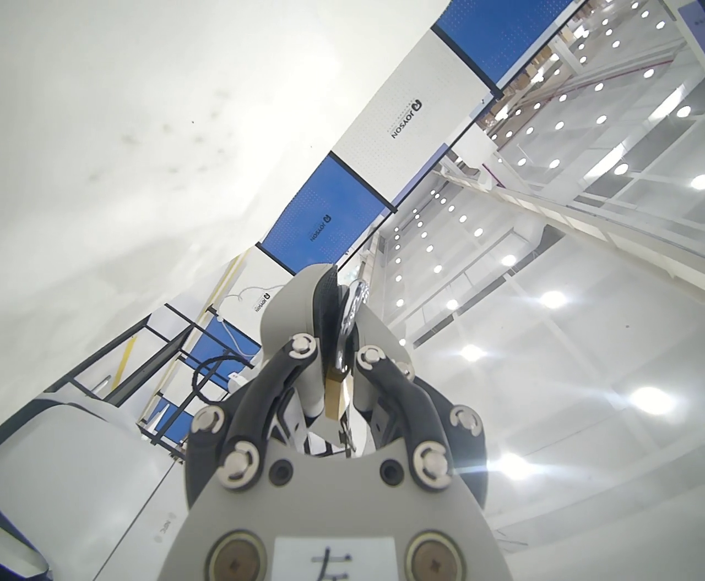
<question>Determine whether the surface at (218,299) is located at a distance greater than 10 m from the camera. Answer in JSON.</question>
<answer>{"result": false}</answer>
